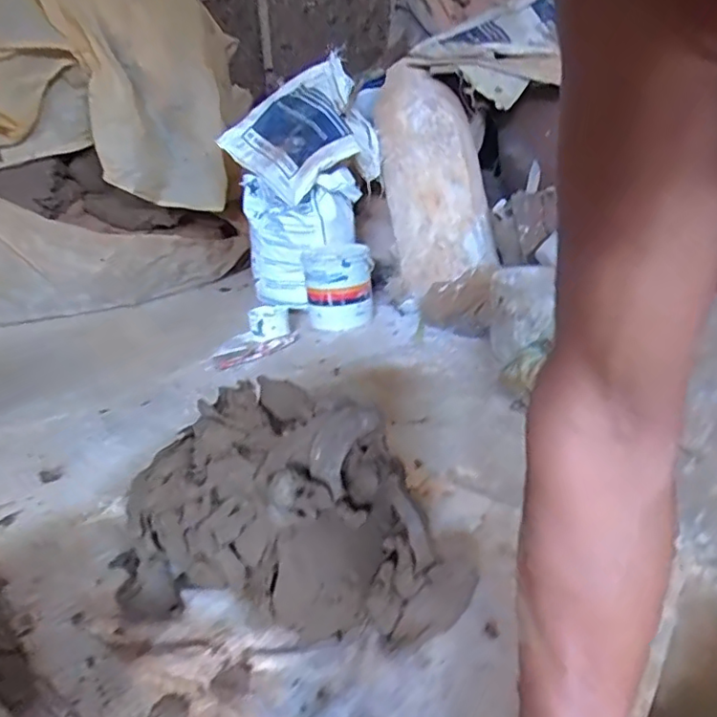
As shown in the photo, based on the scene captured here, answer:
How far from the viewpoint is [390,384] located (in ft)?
3.891

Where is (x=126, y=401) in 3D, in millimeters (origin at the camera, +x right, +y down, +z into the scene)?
(-466, 85, 1237)

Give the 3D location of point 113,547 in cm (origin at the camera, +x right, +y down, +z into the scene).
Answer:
(-31.7, 24.4, 80.2)

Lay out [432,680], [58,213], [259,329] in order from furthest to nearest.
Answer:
[58,213], [259,329], [432,680]

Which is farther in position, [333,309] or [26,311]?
[26,311]

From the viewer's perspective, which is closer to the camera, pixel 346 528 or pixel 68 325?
pixel 346 528

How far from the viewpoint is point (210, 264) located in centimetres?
203.5

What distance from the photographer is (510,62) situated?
1.590m

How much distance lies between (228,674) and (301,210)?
114.9 cm

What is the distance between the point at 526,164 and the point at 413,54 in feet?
1.562

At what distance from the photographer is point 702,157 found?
23.2cm

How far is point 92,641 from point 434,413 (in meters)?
0.609

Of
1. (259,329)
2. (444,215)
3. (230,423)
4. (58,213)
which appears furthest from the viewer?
(58,213)

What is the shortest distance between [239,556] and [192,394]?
675 millimetres

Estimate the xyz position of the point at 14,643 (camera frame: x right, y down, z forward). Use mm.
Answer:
(-375, 311, 683)

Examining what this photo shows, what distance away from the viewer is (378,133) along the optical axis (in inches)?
64.69

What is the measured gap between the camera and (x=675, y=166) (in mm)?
233

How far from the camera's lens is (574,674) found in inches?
12.95

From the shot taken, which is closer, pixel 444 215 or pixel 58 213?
pixel 444 215

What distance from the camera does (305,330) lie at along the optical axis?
153.1 cm

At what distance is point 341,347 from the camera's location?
4.720 ft

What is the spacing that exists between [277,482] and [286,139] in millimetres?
1163

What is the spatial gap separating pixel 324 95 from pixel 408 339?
711mm
